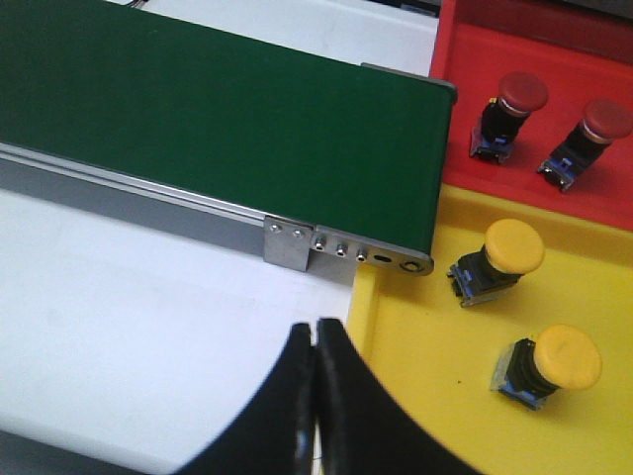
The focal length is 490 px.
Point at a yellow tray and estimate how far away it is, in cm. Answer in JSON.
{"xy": [433, 350], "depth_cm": 34.6}
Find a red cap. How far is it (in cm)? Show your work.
Location: (521, 89)
Edges: (500, 83), (547, 99)
Span in pixels = sqrt((547 - 500)^2 + (99 - 83)^2) = 50 px
Actual span ≈ 3.6 cm
Depth = focal length * actual span / span in pixels = 490 * 3.6 / 50 = 35.3 cm
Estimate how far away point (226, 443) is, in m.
0.069
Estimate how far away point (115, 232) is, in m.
0.372
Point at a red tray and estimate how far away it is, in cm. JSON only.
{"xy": [579, 49], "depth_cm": 51.4}
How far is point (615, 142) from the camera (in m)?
0.457
